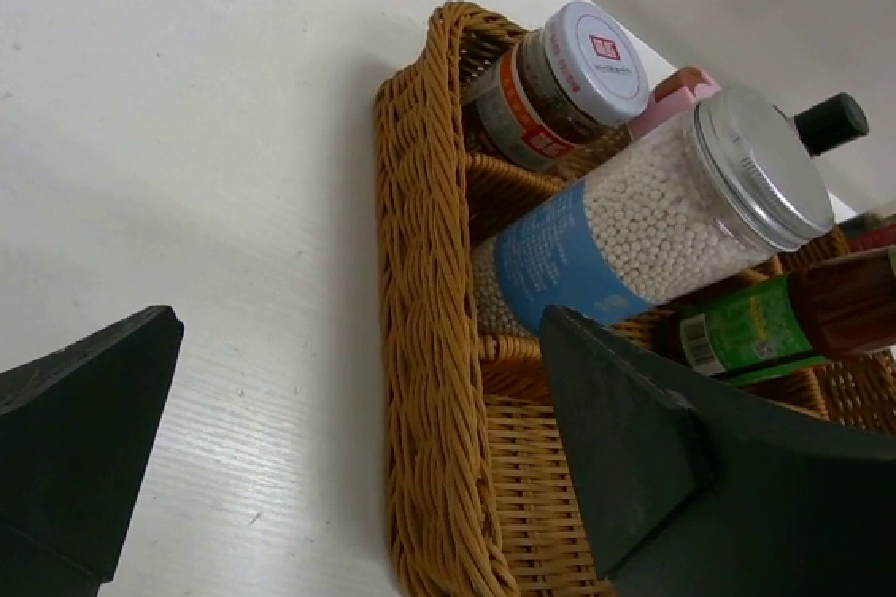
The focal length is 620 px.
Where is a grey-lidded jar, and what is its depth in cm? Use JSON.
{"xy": [717, 191], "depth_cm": 19.3}
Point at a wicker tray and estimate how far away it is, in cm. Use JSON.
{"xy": [488, 537], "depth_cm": 19.8}
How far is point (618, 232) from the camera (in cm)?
22.1
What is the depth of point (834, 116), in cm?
30.3
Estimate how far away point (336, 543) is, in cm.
23.3
